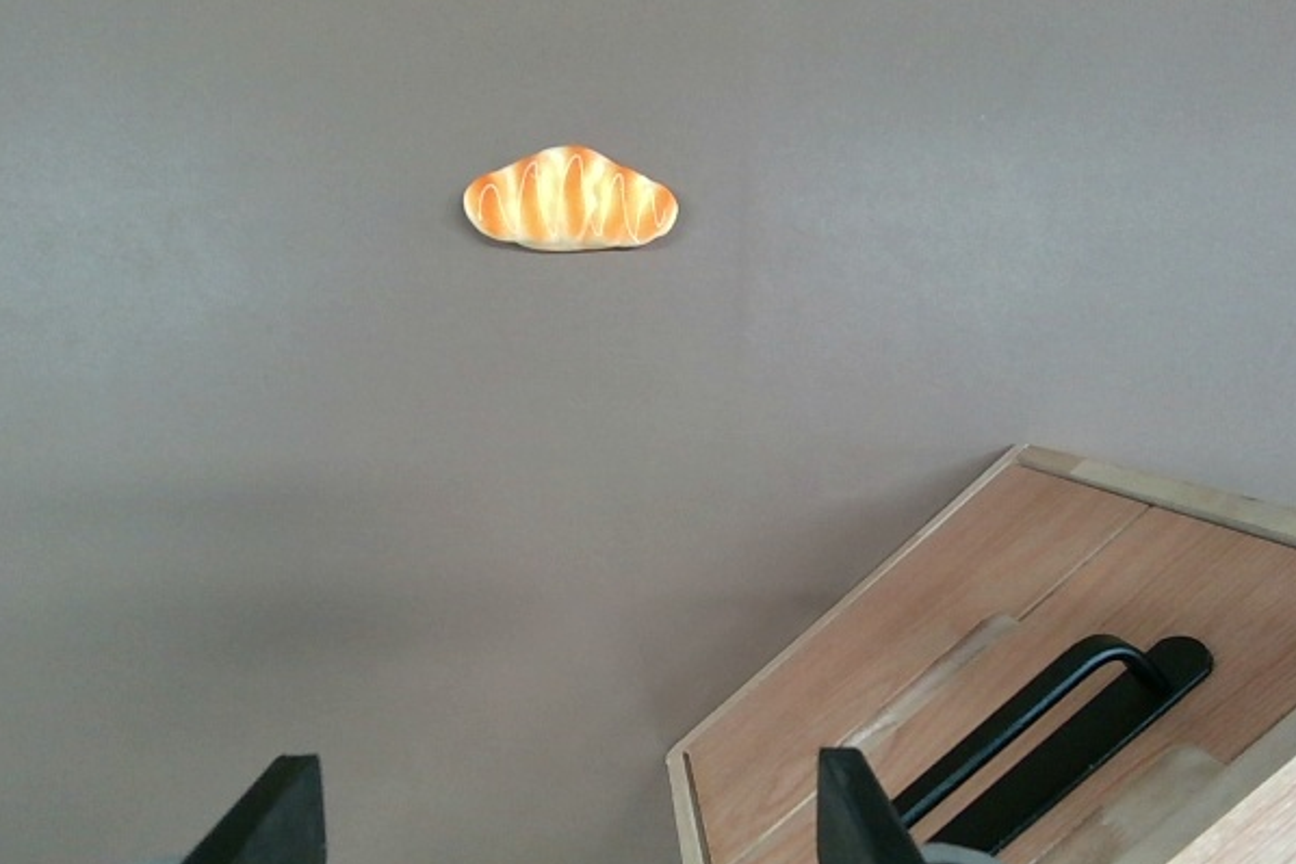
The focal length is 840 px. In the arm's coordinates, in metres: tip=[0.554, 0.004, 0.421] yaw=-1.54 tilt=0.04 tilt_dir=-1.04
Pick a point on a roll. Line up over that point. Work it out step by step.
Roll: pixel (571, 198)
Going straight down, the gripper lands at: (584, 446)
Offset right in the picture ≈ -0.004 m
Offset up in the picture ≈ 0.155 m
Picture right, in the arm's axes = (cos(yaw), sin(yaw)) = (cos(-1.54), sin(-1.54)) = (0.031, -1.000)
Picture up, in the arm's axes = (-sin(yaw), cos(yaw)) = (1.000, 0.031)
Move = offset right × picture right + offset up × picture up = -0.004 × (0.031, -1.000) + 0.155 × (1.000, 0.031) = (0.155, 0.009) m
New position = tip + move = (0.554, 0.004) + (0.155, 0.009) = (0.709, 0.013) m
Length of the move = √(0.155² + 0.009²) = 0.155 m
Lined up already (within 0.02 m)? 0.155 ≥ 0.02, so no
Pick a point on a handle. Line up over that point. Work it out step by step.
Handle: pixel (1080, 748)
Going straight down, the gripper lands at: (584, 446)
Offset right in the picture ≈ 0.201 m
Offset up in the picture ≈ -0.094 m
Picture right, in the arm's axes = (cos(yaw), sin(yaw)) = (cos(-1.54), sin(-1.54)) = (0.031, -1.000)
Picture up, in the arm's axes = (-sin(yaw), cos(yaw)) = (1.000, 0.031)
Move = offset right × picture right + offset up × picture up = 0.201 × (0.031, -1.000) + (-0.094) × (1.000, 0.031) = (-0.088, -0.204) m
New position = tip + move = (0.554, 0.004) + (-0.088, -0.204) = (0.466, -0.200) m
Length of the move = √((-0.088)² + (-0.204)²) = 0.222 m
Lined up already (within 0.02 m)? 0.222 ≥ 0.02, so no
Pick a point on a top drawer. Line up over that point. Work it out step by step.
Top drawer: pixel (928, 642)
Going straight down, the gripper lands at: (584, 446)
Offset right in the picture ≈ 0.191 m
Offset up in the picture ≈ -0.098 m
Picture right, in the arm's axes = (cos(yaw), sin(yaw)) = (cos(-1.54), sin(-1.54)) = (0.031, -1.000)
Picture up, in the arm's axes = (-sin(yaw), cos(yaw)) = (1.000, 0.031)
Move = offset right × picture right + offset up × picture up = 0.191 × (0.031, -1.000) + (-0.098) × (1.000, 0.031) = (-0.092, -0.194) m
New position = tip + move = (0.554, 0.004) + (-0.092, -0.194) = (0.462, -0.190) m
Length of the move = √((-0.092)² + (-0.194)²) = 0.215 m
Lined up already (within 0.02 m)? 0.215 ≥ 0.02, so no
